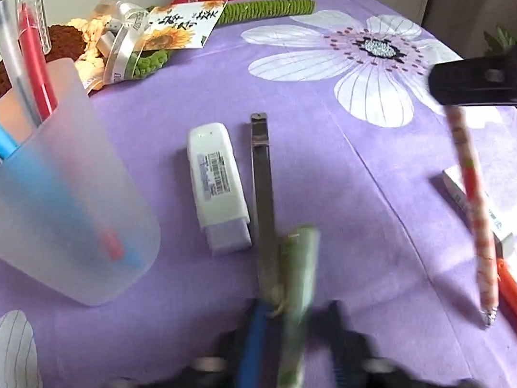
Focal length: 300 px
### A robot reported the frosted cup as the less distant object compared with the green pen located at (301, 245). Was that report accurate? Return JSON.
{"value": "yes"}

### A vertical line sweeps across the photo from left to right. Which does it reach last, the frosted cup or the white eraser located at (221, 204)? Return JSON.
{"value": "the white eraser"}

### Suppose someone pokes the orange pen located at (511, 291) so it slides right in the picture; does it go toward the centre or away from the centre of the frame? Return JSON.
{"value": "away from the centre"}

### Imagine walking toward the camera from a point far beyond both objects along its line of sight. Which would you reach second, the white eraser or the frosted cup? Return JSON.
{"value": "the frosted cup"}

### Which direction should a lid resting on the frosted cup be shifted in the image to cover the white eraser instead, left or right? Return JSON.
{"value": "right"}

